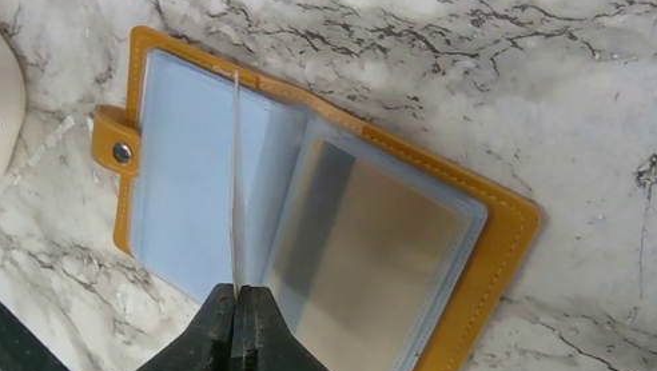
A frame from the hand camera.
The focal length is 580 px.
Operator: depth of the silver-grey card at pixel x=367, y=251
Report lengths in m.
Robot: Approximately 0.19 m.
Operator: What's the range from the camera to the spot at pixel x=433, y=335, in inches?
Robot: Looks like 7 in.
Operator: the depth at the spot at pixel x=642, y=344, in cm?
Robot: Close to 15 cm.
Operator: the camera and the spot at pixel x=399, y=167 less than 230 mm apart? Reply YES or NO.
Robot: YES.
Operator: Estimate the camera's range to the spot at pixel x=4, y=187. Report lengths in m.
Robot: 0.34 m or so.
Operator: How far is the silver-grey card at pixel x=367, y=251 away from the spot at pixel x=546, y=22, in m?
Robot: They're about 0.08 m apart.
